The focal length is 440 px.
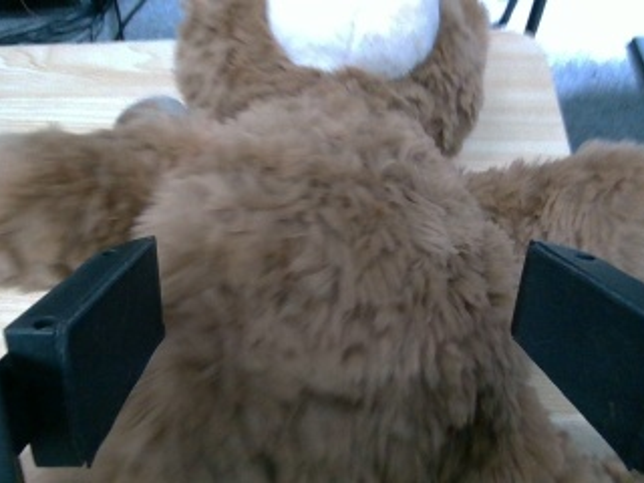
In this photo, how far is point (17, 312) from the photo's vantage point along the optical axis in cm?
21.9

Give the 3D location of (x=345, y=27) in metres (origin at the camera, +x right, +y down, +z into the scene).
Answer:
(0.008, -0.075, 0.154)

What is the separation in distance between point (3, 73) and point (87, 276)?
0.353 m

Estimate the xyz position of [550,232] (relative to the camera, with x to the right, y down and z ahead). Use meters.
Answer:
(0.083, -0.003, 0.165)

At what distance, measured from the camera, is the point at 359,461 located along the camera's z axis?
0.317 feet

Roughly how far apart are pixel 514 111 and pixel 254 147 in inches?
7.83

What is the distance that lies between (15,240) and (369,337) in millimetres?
99

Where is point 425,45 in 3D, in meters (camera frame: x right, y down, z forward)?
(0.038, -0.073, 0.166)

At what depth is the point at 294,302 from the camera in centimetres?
10.2

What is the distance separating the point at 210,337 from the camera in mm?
99

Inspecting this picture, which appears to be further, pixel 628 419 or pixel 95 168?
pixel 95 168

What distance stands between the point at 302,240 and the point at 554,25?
4.630 feet

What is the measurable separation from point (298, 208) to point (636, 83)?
1.296m

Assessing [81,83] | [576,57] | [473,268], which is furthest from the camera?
[576,57]

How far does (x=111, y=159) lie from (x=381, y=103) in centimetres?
9.3

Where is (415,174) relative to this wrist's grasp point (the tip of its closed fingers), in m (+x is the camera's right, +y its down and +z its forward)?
(0.025, -0.026, 0.014)

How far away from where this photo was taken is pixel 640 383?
0.211 ft

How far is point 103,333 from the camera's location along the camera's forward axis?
0.065 metres

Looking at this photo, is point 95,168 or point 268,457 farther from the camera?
point 95,168

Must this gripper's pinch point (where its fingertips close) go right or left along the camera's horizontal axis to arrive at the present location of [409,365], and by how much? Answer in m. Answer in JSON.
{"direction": "right", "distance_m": 0.018}

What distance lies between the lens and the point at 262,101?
0.524ft

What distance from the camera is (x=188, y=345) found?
0.092 m

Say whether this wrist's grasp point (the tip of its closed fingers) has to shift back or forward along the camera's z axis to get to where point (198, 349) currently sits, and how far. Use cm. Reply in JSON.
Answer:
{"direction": "back", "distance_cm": 1.8}

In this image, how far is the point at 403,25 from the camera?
0.157 m

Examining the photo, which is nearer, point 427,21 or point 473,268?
point 473,268

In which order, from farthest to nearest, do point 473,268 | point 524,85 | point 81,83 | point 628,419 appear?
1. point 81,83
2. point 524,85
3. point 473,268
4. point 628,419

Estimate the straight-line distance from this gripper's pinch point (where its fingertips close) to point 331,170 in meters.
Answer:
0.027
